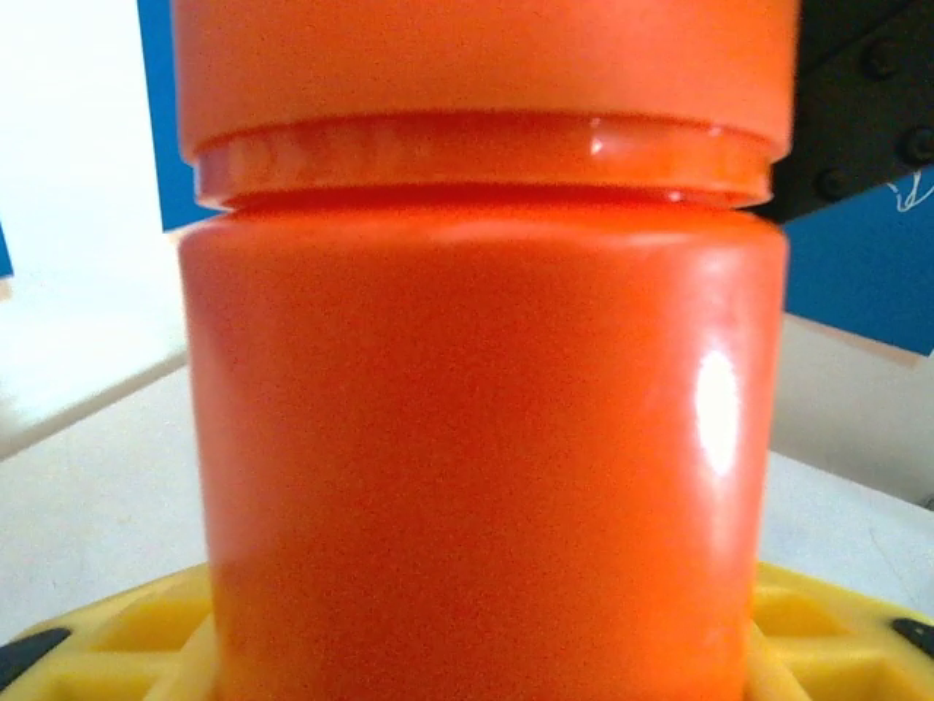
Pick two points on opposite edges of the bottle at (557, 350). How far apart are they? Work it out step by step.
True size ≈ 5.5 cm
Endpoints: (190, 350), (777, 350)
Apparent size = 777 − 190 = 587 px
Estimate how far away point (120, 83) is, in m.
0.42
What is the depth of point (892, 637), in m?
0.06
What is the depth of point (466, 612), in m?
0.05
